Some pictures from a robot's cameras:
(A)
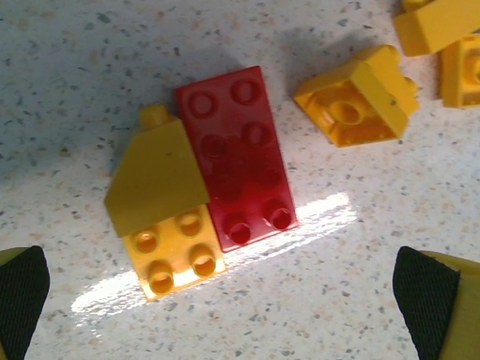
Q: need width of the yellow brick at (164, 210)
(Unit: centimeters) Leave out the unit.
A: 2.9
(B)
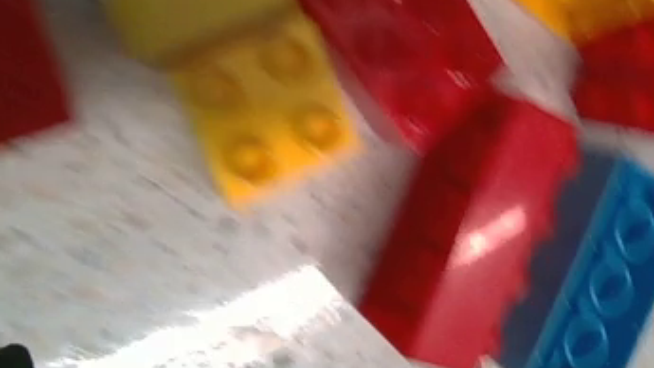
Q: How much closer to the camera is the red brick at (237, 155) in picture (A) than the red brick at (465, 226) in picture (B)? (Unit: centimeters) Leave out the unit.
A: 3.2
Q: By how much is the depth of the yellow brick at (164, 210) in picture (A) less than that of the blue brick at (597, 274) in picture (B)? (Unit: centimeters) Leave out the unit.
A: 7.4
